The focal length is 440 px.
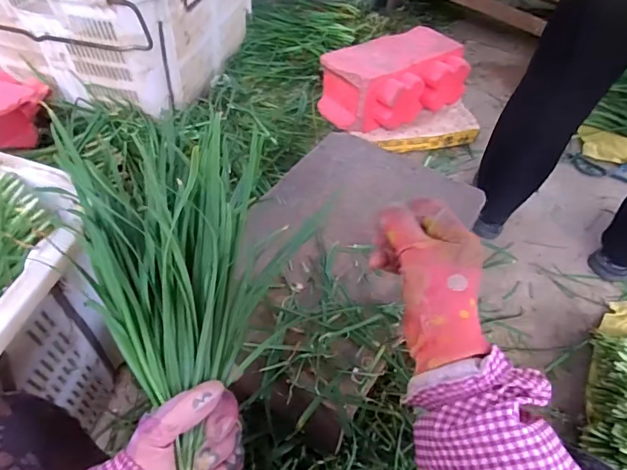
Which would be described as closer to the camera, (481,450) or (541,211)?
(481,450)

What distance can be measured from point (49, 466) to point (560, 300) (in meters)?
0.85

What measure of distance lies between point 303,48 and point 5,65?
754 mm

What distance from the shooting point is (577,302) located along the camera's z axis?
85.2 cm

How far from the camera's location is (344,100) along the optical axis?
1.02 metres

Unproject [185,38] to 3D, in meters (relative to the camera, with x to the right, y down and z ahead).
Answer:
(-0.297, -0.454, 1.019)

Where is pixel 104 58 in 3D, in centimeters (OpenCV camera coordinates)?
(-42.7, -36.1, 89.9)

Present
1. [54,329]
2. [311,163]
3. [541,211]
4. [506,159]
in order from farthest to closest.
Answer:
[541,211], [506,159], [311,163], [54,329]

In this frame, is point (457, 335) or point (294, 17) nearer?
point (457, 335)

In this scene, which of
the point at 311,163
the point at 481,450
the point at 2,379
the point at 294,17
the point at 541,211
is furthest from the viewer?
the point at 294,17

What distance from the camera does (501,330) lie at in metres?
0.81

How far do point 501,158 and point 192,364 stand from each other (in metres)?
0.71

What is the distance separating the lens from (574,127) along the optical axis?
75.2 centimetres

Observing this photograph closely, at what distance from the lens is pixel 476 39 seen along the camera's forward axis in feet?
4.65

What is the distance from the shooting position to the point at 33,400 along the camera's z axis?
0.35m

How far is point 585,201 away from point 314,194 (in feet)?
2.24

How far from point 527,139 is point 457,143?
298mm

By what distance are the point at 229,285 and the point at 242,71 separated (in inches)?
39.57

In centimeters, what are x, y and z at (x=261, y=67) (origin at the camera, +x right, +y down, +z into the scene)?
(-14.8, -47.7, 125.0)

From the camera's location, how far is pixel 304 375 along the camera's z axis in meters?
0.51

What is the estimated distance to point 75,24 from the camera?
2.737 feet

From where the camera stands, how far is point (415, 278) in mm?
315

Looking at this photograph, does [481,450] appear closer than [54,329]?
Yes
